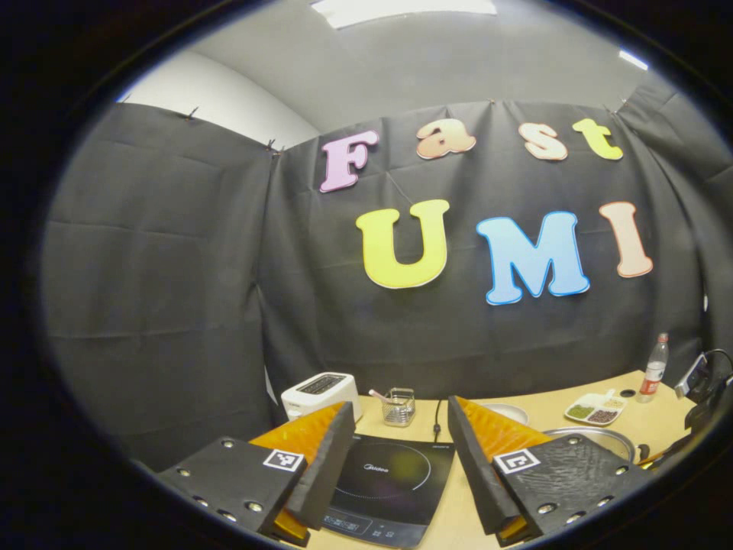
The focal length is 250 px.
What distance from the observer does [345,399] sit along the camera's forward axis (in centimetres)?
60.6

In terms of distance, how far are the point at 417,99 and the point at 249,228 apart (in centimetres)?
212.0

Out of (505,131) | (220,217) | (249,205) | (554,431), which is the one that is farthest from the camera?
(249,205)

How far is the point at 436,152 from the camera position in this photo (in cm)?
84.0

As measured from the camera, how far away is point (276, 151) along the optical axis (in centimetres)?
130.7

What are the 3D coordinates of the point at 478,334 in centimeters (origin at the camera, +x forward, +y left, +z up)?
(72.7, -36.8, -22.8)

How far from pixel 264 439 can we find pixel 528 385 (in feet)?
2.920

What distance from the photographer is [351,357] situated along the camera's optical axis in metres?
0.915

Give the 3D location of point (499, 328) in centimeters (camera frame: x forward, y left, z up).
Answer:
(69.9, -43.4, -20.0)

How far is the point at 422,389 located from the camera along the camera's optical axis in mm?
796

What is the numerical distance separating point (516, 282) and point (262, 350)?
1067 mm

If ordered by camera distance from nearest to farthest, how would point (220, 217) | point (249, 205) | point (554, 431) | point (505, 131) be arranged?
point (554, 431), point (505, 131), point (220, 217), point (249, 205)

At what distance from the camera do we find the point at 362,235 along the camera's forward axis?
915 millimetres

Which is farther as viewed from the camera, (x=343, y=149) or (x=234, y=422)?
(x=343, y=149)

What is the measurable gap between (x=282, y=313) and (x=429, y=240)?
730 mm

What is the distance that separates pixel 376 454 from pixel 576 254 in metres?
0.891

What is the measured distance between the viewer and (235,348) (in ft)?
2.863

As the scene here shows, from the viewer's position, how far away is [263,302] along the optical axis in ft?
3.525

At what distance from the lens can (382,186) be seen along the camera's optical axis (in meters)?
0.913

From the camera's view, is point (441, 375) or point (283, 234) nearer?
point (441, 375)

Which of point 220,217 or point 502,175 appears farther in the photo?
point 220,217

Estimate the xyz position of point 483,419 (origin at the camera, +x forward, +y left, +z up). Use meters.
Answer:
(0.103, -0.062, -0.093)

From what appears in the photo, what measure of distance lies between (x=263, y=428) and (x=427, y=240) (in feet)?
3.695
